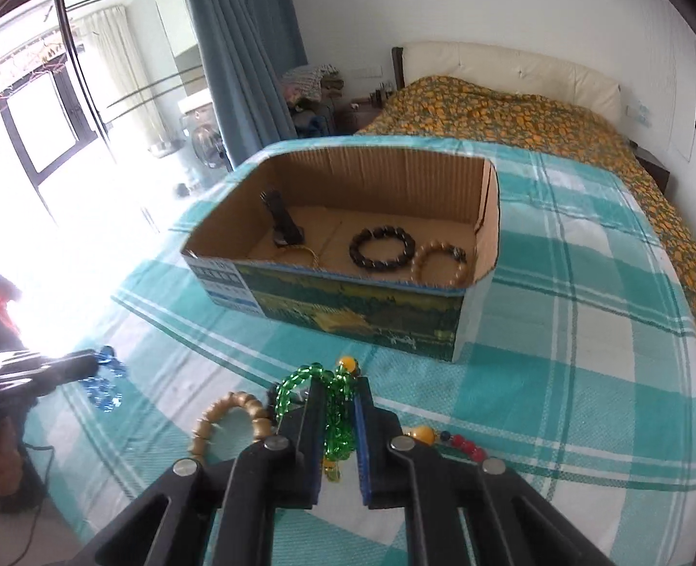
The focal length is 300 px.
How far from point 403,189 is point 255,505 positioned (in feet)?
1.145

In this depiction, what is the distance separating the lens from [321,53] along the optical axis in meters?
1.976

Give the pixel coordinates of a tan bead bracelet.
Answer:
[438,261]

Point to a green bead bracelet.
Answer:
(302, 378)

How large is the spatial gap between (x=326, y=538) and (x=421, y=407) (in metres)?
0.120

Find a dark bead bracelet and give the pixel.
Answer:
(382, 249)

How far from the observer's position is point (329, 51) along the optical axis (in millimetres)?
1940

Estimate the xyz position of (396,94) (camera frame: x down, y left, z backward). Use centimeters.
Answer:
(-131.3, -34.3, -175.5)

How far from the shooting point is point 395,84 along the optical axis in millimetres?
1980

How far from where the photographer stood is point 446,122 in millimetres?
1479

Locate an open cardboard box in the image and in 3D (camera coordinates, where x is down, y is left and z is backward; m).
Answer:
[343, 310], at (0.021, 0.003, -0.228)

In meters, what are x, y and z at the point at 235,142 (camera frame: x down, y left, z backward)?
(-0.880, 0.681, -1.606)

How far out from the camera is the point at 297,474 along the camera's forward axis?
64 mm

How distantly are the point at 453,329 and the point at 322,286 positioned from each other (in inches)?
3.83

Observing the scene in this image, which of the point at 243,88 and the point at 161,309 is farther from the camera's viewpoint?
the point at 243,88

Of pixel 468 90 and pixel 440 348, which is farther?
pixel 468 90

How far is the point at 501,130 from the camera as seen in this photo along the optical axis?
1339mm

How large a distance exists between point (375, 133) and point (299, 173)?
128.8 cm

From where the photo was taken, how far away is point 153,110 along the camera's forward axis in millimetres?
1813

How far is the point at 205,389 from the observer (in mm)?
244

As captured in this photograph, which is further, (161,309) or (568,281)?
(161,309)
